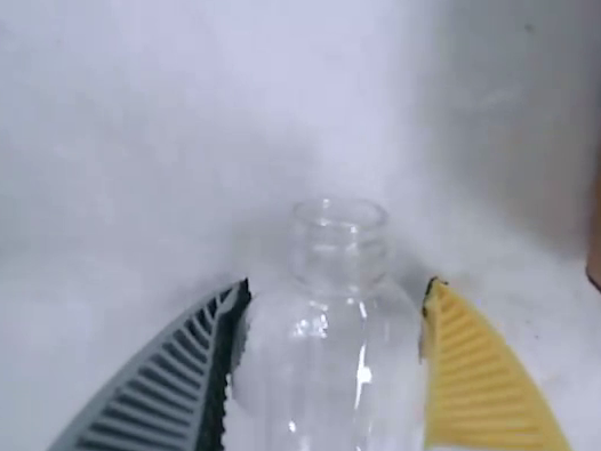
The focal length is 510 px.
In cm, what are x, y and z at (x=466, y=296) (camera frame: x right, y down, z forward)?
(4.0, 1.7, 12.5)

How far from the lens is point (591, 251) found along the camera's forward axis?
11.7 centimetres

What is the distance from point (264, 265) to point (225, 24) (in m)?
0.054

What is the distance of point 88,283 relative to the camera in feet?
0.416

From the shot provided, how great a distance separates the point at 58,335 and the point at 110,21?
77mm

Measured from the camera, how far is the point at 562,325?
12.7cm

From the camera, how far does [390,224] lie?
11.8 centimetres

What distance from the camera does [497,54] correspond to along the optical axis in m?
0.105

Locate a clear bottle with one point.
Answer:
[328,377]

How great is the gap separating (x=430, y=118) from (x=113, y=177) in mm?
71

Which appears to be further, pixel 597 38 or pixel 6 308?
pixel 6 308

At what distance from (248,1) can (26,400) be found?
0.117 metres

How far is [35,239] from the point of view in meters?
0.123

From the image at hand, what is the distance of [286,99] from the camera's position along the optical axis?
11.0cm

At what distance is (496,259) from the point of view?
0.121m

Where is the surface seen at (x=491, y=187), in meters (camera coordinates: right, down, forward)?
(0.043, -0.008, 0.115)
